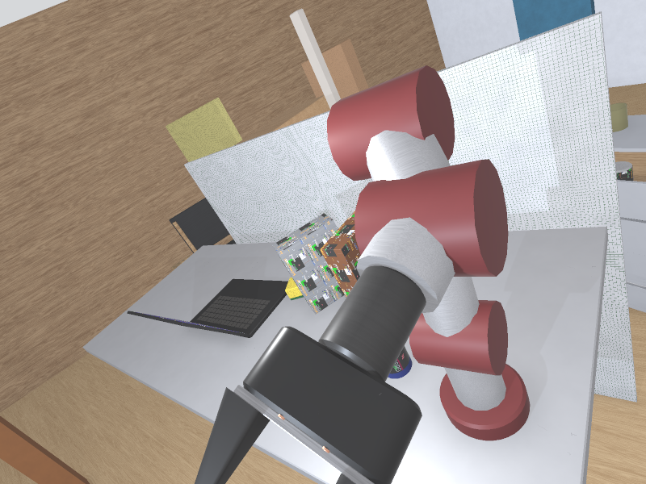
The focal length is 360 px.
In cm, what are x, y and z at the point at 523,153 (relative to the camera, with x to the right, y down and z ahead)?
(50.2, -22.1, 91.2)

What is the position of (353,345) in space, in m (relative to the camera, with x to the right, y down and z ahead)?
(0.020, 0.068, 0.239)

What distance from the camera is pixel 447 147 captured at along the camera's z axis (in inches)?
14.51

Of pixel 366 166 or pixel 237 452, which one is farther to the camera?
pixel 366 166

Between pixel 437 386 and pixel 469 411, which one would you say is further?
pixel 437 386

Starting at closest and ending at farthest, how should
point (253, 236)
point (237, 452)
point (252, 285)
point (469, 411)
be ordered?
point (237, 452) < point (469, 411) < point (252, 285) < point (253, 236)

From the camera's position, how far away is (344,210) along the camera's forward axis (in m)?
1.382

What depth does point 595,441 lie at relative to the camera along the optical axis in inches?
45.80

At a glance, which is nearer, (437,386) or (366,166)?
(366,166)

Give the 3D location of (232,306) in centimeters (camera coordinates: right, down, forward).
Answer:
(-28.4, 20.4, 114.1)

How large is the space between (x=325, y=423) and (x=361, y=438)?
2.3 cm

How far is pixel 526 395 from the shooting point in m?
0.511

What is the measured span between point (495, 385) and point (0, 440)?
219.8 cm

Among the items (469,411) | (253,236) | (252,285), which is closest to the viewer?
(469,411)

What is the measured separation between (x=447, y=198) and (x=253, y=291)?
3.191ft

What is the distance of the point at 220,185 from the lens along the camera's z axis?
5.663ft

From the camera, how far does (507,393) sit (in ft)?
1.710

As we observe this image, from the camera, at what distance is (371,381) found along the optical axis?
0.232 meters

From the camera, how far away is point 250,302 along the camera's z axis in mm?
1115

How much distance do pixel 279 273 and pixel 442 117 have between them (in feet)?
3.029

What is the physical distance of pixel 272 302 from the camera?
106.0 cm

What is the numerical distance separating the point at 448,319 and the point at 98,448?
2.625 m

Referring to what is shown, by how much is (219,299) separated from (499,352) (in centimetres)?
95.7
